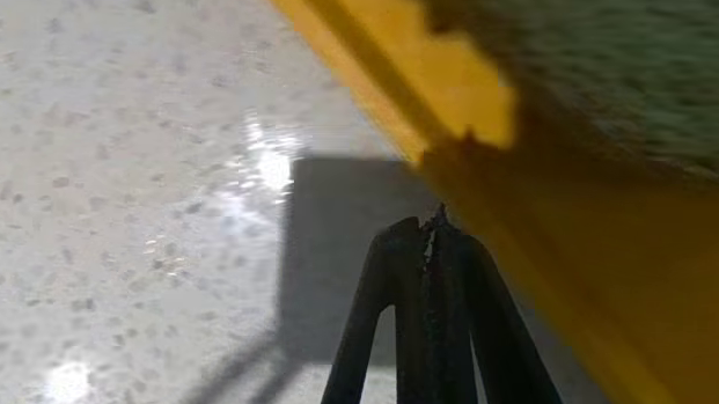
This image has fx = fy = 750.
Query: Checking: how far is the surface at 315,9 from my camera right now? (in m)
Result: roughly 0.175 meters
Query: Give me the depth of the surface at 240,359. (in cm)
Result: roughly 20.2 centimeters
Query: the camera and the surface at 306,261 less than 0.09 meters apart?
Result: no
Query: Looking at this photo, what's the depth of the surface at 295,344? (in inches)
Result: roughly 7.9 inches
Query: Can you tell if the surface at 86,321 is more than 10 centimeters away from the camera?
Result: yes
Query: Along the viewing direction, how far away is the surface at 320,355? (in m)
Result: roughly 0.201 meters
